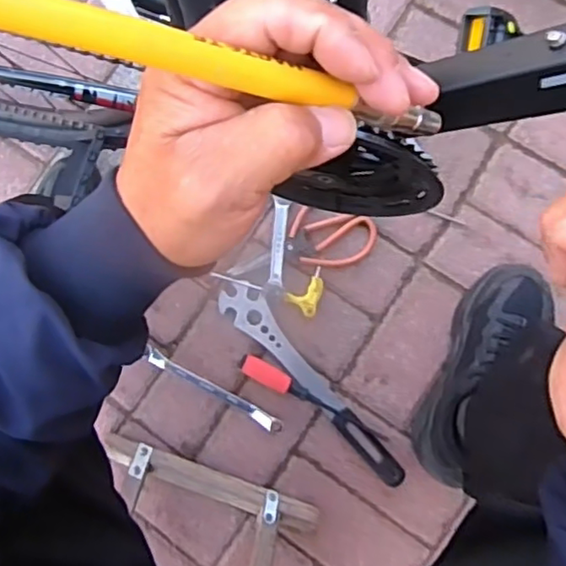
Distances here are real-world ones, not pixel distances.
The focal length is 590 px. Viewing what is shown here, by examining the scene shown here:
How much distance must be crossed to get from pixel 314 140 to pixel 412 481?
743 mm

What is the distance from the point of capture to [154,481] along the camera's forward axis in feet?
2.79

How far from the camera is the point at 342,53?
0.20 metres

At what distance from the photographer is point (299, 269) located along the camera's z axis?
0.85m

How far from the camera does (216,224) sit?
215 mm

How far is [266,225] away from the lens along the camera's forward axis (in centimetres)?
84.7

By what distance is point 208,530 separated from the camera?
2.823ft

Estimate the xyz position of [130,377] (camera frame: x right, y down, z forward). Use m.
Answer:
(-0.216, 0.125, 0.827)

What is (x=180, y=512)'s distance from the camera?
85.6 centimetres

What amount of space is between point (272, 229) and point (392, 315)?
19.3 centimetres

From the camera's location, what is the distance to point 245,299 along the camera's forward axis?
846mm

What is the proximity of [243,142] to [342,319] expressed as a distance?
0.67m

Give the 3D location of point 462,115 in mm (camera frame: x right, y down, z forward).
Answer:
(125, -127, 461)

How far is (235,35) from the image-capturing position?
0.648ft

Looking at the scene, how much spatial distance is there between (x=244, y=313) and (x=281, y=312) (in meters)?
0.05

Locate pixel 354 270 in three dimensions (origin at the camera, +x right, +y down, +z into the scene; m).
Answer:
(0.085, -0.028, 0.862)
